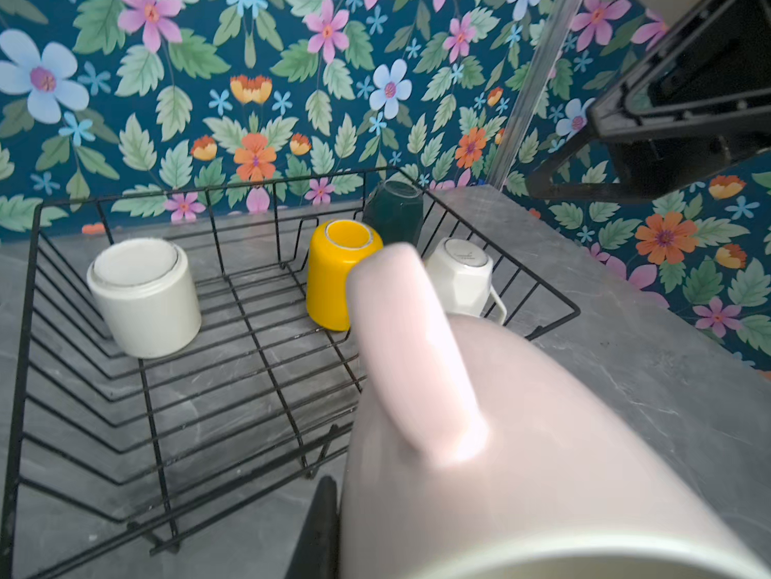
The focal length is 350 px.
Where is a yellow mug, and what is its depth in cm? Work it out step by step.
Pixel: (346, 241)
Endpoints: (314, 320), (355, 221)
Size in the image = sqrt((355 - 314)**2 + (320 - 221)**2) = 107 px
Actual size ~ 11.7 cm
Depth = focal length * actual size / size in the image = 350 * 11.7 / 107 = 38.3 cm
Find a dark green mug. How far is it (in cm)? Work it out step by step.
Pixel: (394, 207)
Endpoints: (365, 207), (422, 219)
Size in the image = sqrt((422 - 365)**2 + (219 - 207)**2) = 58 px
Actual size ~ 7.1 cm
Depth = focal length * actual size / size in the image = 350 * 7.1 / 58 = 42.8 cm
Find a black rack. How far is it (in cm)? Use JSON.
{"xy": [146, 446], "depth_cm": 30.4}
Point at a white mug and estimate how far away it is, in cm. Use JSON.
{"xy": [460, 265], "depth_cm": 33.7}
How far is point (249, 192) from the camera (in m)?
0.614
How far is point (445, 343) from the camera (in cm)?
6.4
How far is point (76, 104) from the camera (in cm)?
44.0
